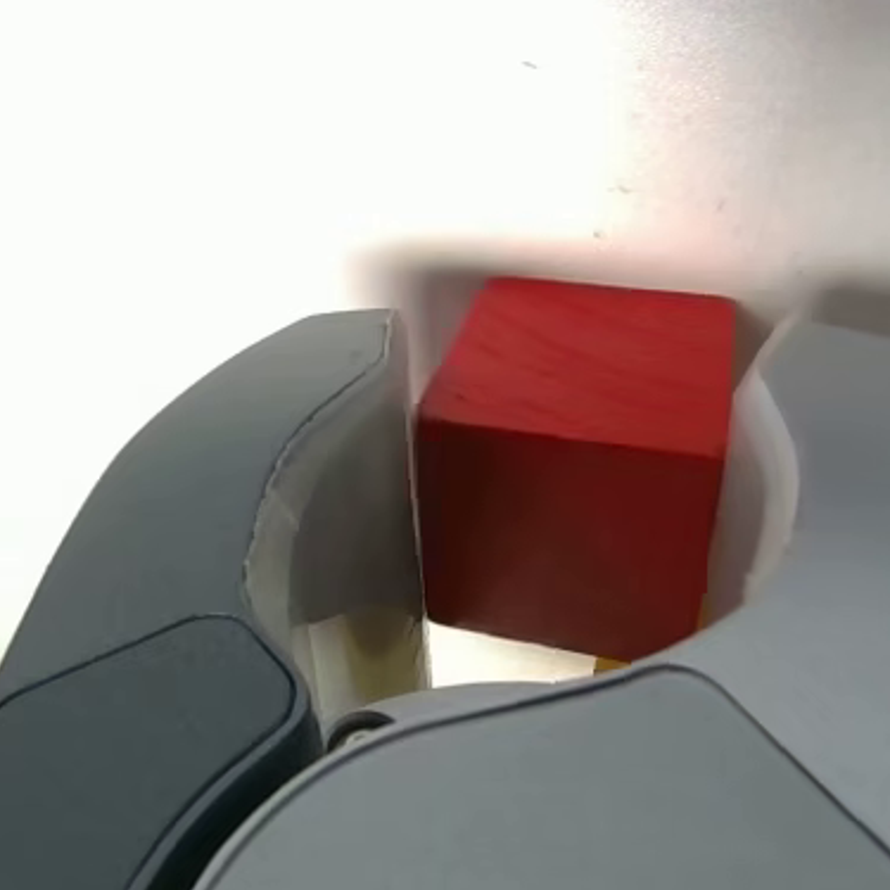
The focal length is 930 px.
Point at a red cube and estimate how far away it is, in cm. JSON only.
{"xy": [575, 409], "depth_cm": 11.5}
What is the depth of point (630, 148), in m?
0.132
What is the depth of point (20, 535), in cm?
23.5
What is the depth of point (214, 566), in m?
0.080
